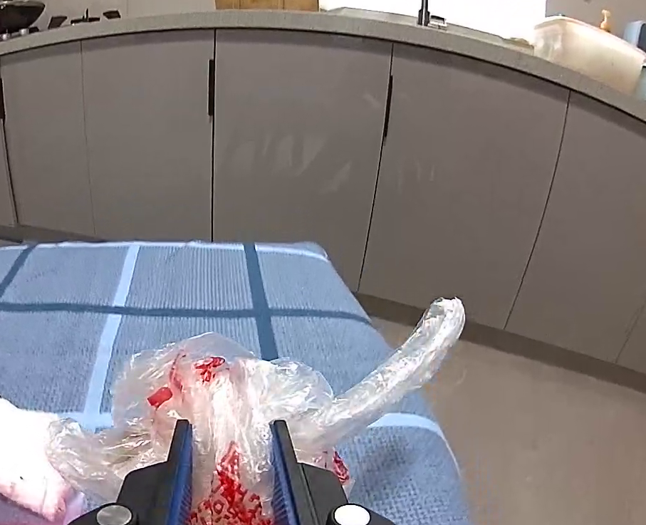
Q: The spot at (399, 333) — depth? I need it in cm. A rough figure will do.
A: 119 cm
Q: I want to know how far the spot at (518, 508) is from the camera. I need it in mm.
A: 739 mm
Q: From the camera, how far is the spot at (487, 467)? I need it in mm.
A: 828 mm
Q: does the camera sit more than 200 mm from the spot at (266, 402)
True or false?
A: false
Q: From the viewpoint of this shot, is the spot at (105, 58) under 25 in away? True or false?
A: false
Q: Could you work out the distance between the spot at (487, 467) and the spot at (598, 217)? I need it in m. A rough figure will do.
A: 0.66 m
